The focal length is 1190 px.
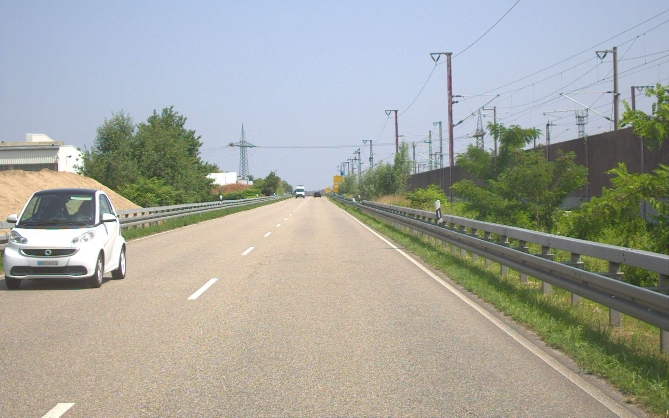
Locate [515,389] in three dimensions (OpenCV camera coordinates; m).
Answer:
(1.41, 1.42, 9.20)

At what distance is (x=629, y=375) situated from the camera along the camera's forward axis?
9.54m

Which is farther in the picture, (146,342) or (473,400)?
(146,342)

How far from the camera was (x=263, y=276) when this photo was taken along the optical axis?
2088 cm

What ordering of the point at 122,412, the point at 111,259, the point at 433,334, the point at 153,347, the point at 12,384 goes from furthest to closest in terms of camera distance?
the point at 111,259, the point at 433,334, the point at 153,347, the point at 12,384, the point at 122,412

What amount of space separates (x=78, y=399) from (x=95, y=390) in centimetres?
38

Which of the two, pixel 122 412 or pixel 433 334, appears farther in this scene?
pixel 433 334

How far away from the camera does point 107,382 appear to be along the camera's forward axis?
30.8 feet

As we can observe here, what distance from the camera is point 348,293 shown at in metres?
17.5

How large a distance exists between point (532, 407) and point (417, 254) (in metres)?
19.2

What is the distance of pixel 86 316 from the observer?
14.3 m

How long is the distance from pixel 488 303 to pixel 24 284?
781 cm

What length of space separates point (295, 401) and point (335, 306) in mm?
7052

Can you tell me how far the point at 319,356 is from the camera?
35.9 ft

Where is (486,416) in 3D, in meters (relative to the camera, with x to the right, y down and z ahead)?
(1.05, 1.43, 8.13)

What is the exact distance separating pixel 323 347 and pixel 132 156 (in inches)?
2492

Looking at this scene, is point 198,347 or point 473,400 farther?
point 198,347

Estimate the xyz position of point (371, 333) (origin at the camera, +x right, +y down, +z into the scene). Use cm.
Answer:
(42, 136, 1266)

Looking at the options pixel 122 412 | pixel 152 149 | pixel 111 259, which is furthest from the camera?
pixel 152 149

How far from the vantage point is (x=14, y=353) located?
1104cm

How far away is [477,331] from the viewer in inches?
514

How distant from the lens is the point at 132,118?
76.2 m

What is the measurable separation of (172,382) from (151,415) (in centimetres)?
138
